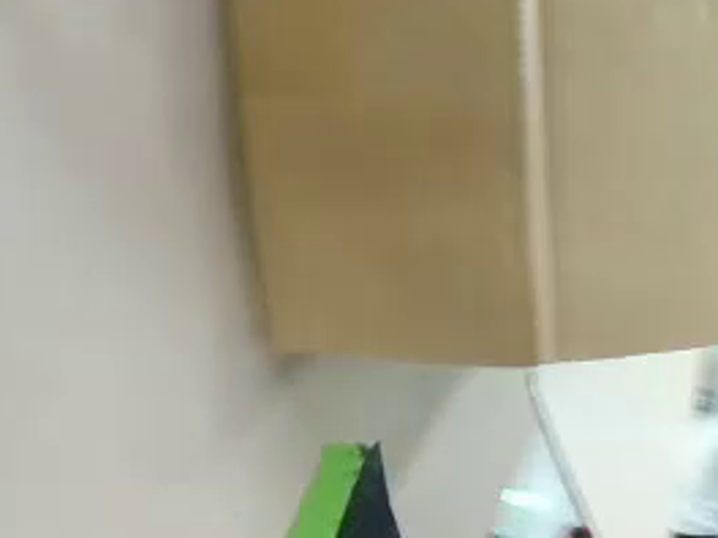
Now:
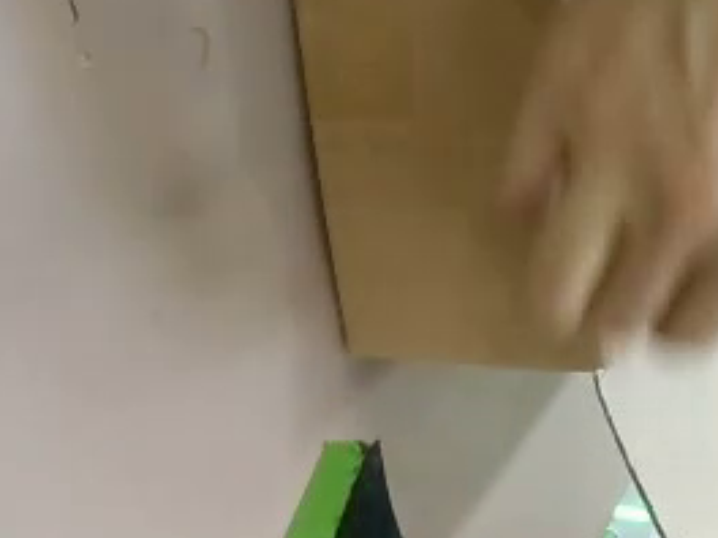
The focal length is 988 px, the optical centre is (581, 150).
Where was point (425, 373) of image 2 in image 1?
[343, 364]
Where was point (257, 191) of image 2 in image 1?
[183, 174]
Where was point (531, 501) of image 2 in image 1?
[441, 492]
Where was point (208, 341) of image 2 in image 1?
[133, 335]
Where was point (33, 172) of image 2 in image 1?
out of view
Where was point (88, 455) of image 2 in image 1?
[14, 462]
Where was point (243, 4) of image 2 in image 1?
out of view
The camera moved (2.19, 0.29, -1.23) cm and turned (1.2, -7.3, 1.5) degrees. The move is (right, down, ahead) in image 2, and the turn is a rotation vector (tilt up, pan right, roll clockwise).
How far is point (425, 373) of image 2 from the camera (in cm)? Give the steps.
Match in image 1: (343, 364)
Lens distortion: too large to triangulate
Estimated depth ≈ 42.1 cm
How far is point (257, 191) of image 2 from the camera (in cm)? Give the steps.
Match in image 1: (183, 174)
Lens distortion: too large to triangulate
Estimated depth ≈ 31.4 cm
